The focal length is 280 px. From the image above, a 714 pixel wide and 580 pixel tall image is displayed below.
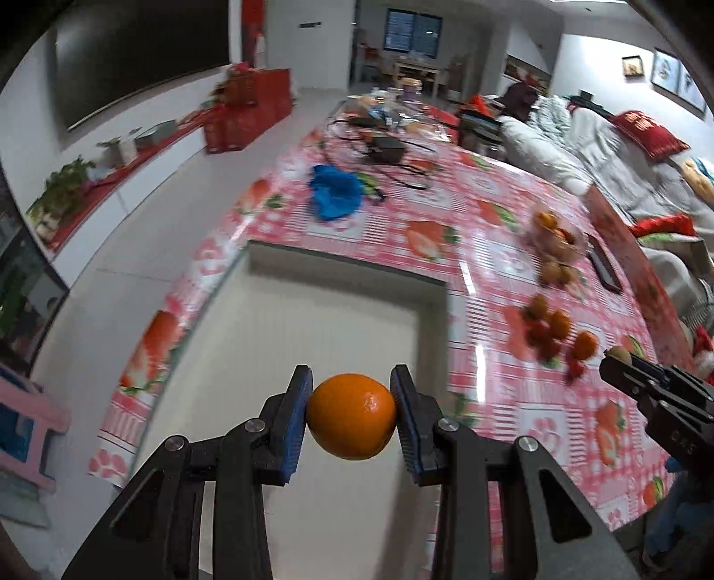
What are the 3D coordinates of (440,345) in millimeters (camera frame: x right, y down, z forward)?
(77, 36, 224)

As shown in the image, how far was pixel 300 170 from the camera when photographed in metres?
0.43

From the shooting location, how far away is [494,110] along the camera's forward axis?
1764 mm

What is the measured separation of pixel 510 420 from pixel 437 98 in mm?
5252

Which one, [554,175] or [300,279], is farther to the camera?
[554,175]

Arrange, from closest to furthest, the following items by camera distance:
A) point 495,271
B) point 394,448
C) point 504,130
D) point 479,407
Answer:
point 394,448 → point 479,407 → point 495,271 → point 504,130

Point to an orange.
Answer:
[353, 416]

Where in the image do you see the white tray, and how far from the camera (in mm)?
[313,339], 238 mm

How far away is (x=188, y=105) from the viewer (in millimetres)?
1561

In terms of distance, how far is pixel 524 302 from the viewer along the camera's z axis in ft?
0.94

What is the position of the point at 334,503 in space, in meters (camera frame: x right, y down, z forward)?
(-0.011, 0.140, 0.157)

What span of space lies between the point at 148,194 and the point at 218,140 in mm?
755

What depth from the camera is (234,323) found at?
0.789ft

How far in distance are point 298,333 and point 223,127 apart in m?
2.11

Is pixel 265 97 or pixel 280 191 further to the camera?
pixel 265 97

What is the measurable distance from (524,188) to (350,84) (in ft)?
15.52

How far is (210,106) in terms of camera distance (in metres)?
1.75

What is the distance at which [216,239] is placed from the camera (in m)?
0.28

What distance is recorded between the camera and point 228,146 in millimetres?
1713
